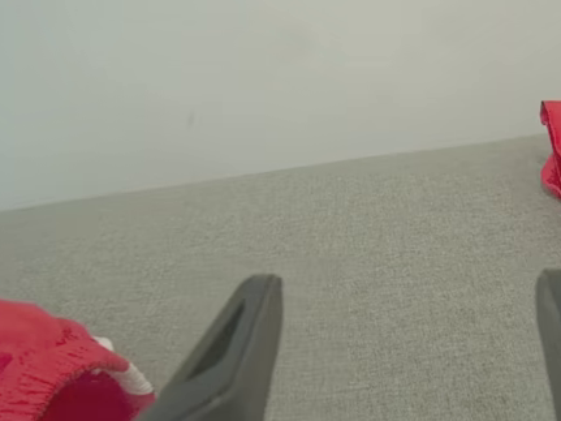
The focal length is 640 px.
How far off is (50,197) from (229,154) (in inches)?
7.30

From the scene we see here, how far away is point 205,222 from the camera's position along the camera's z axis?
417mm

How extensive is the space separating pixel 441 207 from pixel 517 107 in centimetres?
29.2

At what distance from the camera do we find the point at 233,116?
2.114 feet

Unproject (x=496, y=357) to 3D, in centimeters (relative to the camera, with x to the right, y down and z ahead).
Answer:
(9.0, 6.2, 25.2)

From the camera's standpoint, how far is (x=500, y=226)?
0.34 metres

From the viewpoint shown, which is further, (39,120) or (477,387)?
(39,120)

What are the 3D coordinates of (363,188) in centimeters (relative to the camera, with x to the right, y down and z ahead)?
(5.5, -1.5, 41.9)

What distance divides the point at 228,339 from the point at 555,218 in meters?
0.29

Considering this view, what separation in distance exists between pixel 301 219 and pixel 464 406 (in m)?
0.18

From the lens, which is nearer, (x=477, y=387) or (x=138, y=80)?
(x=477, y=387)

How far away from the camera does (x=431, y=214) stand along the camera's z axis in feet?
1.21

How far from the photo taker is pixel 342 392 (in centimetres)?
25.5

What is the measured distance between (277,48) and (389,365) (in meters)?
0.41

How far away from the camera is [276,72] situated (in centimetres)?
62.2

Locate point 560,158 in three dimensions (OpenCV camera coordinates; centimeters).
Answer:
(16.7, -3.3, 36.2)

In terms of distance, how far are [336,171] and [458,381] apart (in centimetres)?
24.1

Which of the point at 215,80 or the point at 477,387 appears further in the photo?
the point at 215,80

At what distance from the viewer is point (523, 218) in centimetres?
34.1

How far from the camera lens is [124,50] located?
2.061 ft

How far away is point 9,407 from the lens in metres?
0.21
